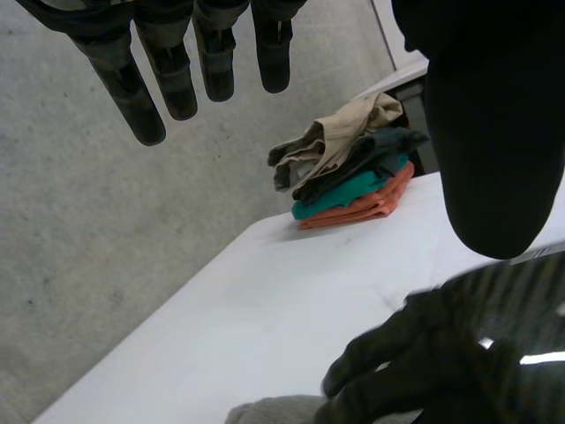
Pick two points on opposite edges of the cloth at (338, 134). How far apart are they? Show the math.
True size: about 26.5 cm
Edges: (273, 179), (394, 98)
Size in the image = sqrt((394 - 273)^2 + (179 - 98)^2) = 146 px
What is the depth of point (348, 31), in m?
1.935
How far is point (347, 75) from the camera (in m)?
1.797
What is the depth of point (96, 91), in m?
0.700
